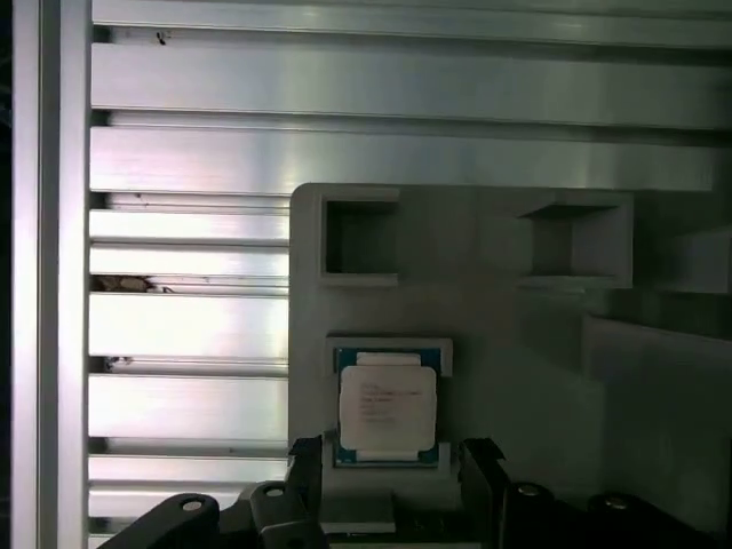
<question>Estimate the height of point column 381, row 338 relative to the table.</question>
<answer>Roughly 1.7 cm</answer>
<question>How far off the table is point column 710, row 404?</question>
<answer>Roughly 8.1 cm</answer>
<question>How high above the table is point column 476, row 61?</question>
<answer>Roughly 0.0 cm</answer>
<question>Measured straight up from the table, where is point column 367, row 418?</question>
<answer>Roughly 2.0 cm</answer>
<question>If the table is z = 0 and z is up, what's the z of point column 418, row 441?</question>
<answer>Roughly 1.9 cm</answer>
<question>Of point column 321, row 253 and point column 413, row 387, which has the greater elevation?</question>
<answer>Point column 321, row 253</answer>
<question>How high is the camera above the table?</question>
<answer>Roughly 21.9 cm</answer>
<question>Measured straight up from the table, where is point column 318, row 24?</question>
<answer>Roughly 0.0 cm</answer>
